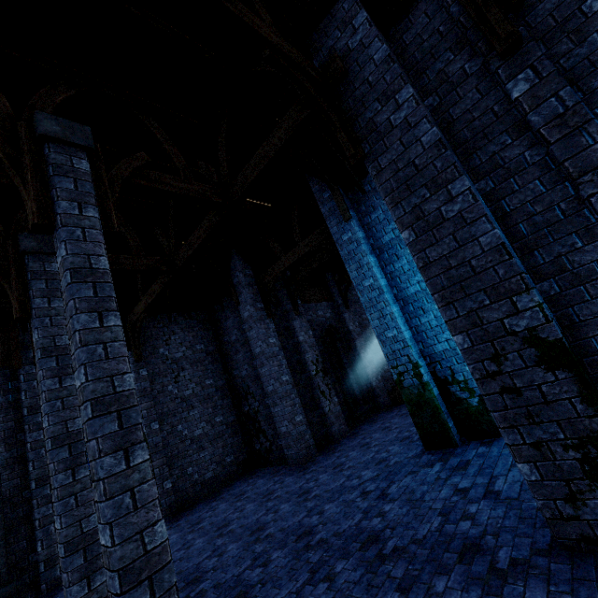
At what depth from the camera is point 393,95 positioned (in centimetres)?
417

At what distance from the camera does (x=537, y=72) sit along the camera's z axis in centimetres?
346

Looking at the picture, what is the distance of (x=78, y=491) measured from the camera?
200 inches

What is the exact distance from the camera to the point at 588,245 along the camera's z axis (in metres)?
3.29

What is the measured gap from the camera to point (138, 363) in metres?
11.0

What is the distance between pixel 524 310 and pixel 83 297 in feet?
16.8

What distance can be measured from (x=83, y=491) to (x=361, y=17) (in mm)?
8818

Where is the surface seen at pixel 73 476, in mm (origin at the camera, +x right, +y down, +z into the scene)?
(-3859, 3044, 5113)

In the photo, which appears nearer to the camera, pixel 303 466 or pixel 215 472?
pixel 303 466

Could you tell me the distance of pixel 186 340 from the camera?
41.7 ft

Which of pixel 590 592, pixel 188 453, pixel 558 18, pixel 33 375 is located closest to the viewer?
pixel 590 592

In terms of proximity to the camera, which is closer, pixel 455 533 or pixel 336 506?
pixel 455 533

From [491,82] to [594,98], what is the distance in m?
1.13

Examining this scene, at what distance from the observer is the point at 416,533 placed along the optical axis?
4.36 m

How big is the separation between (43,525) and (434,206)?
38.4 ft

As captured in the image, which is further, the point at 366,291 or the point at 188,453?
the point at 188,453

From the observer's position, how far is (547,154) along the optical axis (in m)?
3.49

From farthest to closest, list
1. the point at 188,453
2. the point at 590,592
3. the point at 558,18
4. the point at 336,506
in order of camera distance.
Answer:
the point at 188,453 → the point at 336,506 → the point at 558,18 → the point at 590,592

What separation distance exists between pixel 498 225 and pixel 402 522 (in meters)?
4.67

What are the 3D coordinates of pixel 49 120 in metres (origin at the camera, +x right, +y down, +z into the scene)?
(-3.53, -2.54, 4.24)

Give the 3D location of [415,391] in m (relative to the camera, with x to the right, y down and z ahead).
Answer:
(2.88, 2.30, 7.41)

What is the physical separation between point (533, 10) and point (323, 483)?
30.9ft

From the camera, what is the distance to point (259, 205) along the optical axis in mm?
10719
